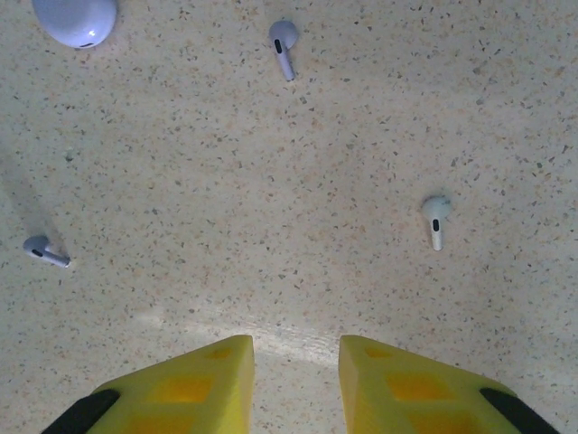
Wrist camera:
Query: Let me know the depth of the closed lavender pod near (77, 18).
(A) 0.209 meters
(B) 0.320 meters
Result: (A)
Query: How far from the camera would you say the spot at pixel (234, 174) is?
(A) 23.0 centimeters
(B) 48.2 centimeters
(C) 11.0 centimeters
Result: (A)
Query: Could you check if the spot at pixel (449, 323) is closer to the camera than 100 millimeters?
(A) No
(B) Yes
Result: (A)
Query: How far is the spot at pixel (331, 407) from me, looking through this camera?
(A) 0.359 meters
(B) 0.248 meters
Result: (B)
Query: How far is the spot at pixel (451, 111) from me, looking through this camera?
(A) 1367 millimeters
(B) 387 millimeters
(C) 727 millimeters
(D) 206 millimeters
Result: (D)
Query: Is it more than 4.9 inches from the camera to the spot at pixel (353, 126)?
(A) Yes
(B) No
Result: (A)
